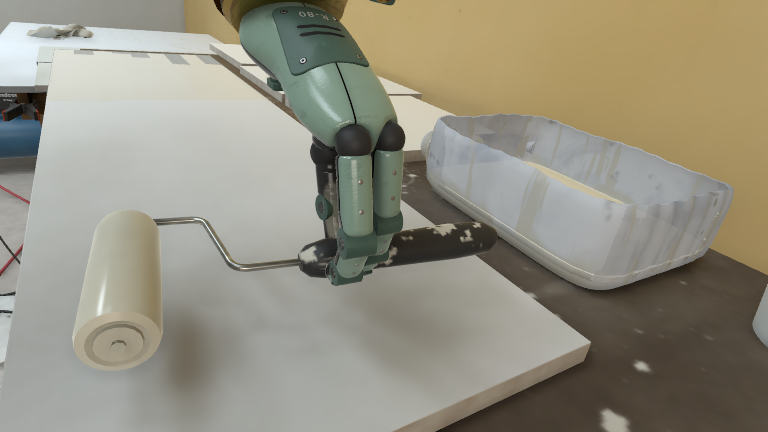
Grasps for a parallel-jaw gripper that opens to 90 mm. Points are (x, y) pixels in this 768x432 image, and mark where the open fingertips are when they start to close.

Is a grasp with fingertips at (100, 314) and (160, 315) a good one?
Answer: No

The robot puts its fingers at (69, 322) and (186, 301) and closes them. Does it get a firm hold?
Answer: Yes

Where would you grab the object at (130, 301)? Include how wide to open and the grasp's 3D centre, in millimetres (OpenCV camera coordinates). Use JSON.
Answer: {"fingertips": [[64, 319], [191, 301]], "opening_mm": 50, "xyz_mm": [-113, 42, 203]}

